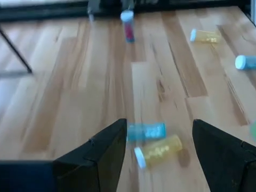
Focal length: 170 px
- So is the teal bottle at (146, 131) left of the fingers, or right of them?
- left
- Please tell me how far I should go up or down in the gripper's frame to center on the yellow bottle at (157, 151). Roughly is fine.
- down: 10cm
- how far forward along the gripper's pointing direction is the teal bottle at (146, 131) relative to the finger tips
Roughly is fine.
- ~12cm
